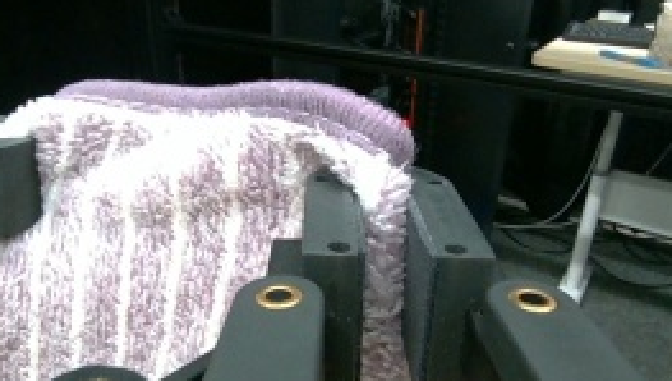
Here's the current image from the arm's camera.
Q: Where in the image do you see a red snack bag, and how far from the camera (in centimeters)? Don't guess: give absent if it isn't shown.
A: absent
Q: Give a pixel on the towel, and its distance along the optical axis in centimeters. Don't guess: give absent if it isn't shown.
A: (x=134, y=272), 12.5 cm
